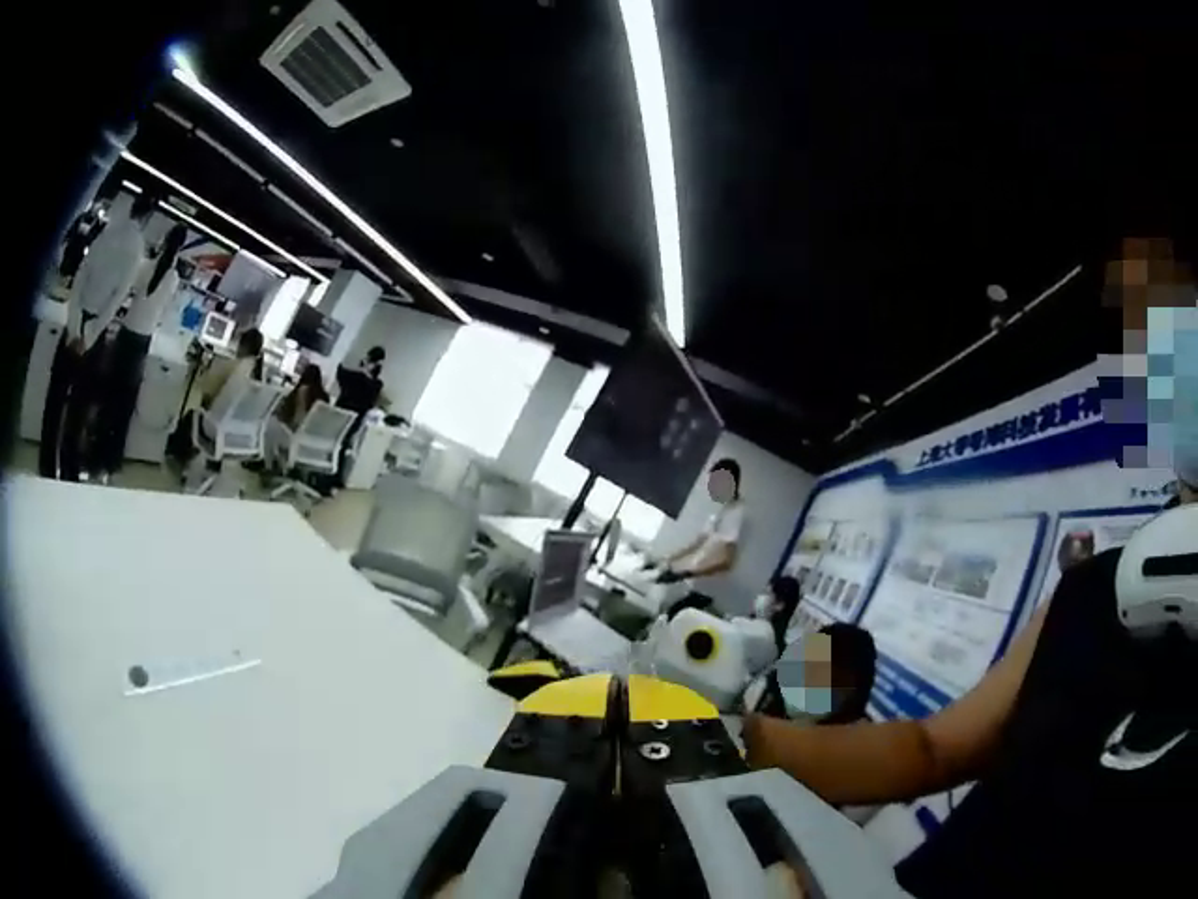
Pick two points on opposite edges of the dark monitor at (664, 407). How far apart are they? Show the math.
Actual span ≈ 34.0 cm
Edges: (619, 485), (689, 365)
Span in pixels = sqrt((689 - 619)^2 + (485 - 365)^2) = 139 px
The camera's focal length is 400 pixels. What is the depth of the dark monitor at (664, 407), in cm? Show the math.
Depth = focal length * actual span / span in pixels = 400 * 34.0 / 139 = 97.8 cm
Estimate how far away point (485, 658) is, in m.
2.03
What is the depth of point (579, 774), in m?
0.06
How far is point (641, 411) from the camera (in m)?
0.86
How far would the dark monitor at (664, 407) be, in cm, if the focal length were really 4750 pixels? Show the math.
Depth = focal length * actual span / span in pixels = 4750 * 34.0 / 139 = 1161.9 cm
